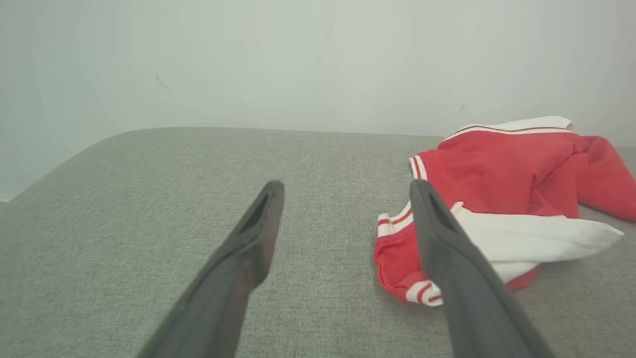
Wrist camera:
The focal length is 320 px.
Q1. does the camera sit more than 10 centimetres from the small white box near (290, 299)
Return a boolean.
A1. Not found.

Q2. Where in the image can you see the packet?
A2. Not in the image.

Q3. Point to the garment, then give the depth in cm.
A3. (511, 187), 25.5 centimetres

